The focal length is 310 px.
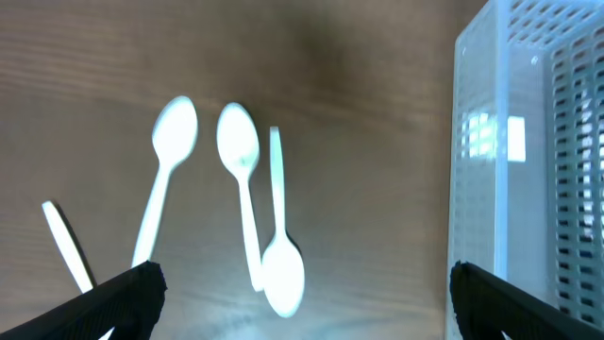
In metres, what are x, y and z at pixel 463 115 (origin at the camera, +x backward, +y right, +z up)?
(-0.294, 0.154, 0.053)

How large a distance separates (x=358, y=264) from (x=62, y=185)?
11.16 inches

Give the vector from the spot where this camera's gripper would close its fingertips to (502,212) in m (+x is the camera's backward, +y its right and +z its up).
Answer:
(-0.124, 0.144, 0.003)

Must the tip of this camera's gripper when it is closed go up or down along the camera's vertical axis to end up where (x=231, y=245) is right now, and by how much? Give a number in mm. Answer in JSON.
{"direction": "down", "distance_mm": 35}

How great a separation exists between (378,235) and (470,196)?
0.088 metres

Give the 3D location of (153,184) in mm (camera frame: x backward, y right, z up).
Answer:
(-285, -141, -13)

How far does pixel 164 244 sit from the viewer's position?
10.99 inches

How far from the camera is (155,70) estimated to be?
29.8 cm

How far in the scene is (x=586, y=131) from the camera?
280mm

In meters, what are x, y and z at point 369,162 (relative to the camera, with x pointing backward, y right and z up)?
(-0.303, 0.064, 0.008)

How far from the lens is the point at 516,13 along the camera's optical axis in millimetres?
281

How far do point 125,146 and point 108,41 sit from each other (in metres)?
0.108

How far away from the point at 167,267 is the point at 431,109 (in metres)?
0.300

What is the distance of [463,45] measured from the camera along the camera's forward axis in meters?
0.305

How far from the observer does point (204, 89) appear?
0.299 meters

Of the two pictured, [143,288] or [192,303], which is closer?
[143,288]

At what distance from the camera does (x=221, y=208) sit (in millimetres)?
287

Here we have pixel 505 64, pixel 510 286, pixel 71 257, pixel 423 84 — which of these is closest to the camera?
pixel 510 286

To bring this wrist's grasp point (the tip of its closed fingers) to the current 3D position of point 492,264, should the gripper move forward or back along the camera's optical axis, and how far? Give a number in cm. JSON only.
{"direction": "forward", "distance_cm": 12.4}

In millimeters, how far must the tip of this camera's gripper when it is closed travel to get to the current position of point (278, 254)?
195

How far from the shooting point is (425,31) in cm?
32.5

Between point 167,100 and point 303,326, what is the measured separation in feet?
0.815

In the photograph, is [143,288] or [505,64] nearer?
[143,288]

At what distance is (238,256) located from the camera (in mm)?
283

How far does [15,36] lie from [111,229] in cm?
20.9

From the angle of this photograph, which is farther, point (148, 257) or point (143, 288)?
point (148, 257)

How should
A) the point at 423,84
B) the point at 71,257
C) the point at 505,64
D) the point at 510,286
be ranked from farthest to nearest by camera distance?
the point at 423,84 → the point at 71,257 → the point at 505,64 → the point at 510,286
